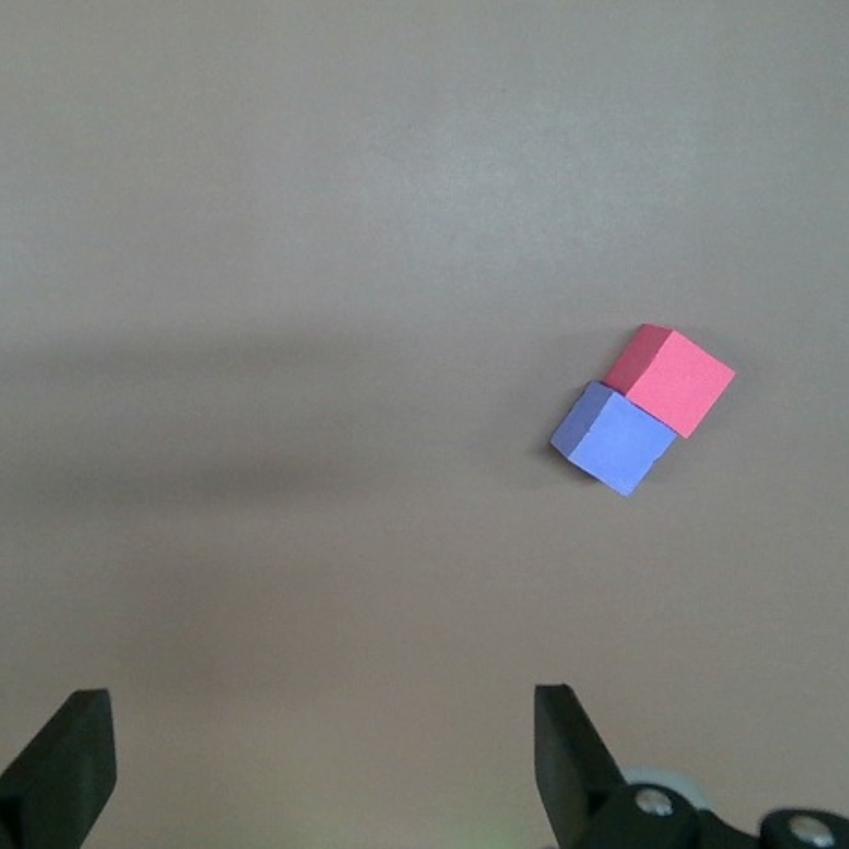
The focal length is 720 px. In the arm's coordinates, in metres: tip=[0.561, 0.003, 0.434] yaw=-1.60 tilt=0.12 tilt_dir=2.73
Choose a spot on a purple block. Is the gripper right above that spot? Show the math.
Purple block: at (609, 435)
Going straight down, the gripper lands at: (378, 388)
Gap right in the image ≈ 0.173 m
Gap up in the image ≈ -0.027 m
Image right, in the arm's axes = (cos(yaw), sin(yaw)) = (cos(-1.60), sin(-1.60)) = (-0.029, -1.000)
Image up, in the arm's axes = (-sin(yaw), cos(yaw)) = (1.000, -0.029)
Move = gap right * image right + gap up * image up = 0.173 * (-0.029, -1.000) + (-0.027) * (1.000, -0.029) = (-0.032, -0.172) m
Target = tip + move = (0.561, 0.003) + (-0.032, -0.172) = (0.529, -0.169) m
Length of the move = sqrt((-0.032)^2 + (-0.172)^2) = 0.175 m
Lined up (within 0.02 m)? 0.175 >= 0.02, so no
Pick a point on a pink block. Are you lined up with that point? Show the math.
Pink block: at (666, 374)
Going straight down, the gripper lands at: (378, 388)
Gap right in the image ≈ 0.214 m
Gap up in the image ≈ 0.018 m
Image right, in the arm's axes = (cos(yaw), sin(yaw)) = (cos(-1.60), sin(-1.60)) = (-0.029, -1.000)
Image up, in the arm's axes = (-sin(yaw), cos(yaw)) = (1.000, -0.029)
Move = gap right * image right + gap up * image up = 0.214 * (-0.029, -1.000) + 0.018 * (1.000, -0.029) = (0.012, -0.215) m
Target = tip + move = (0.561, 0.003) + (0.012, -0.215) = (0.573, -0.212) m
Length of the move = sqrt(0.012^2 + (-0.215)^2) = 0.215 m
Lined up (within 0.02 m)? 0.215 >= 0.02, so no
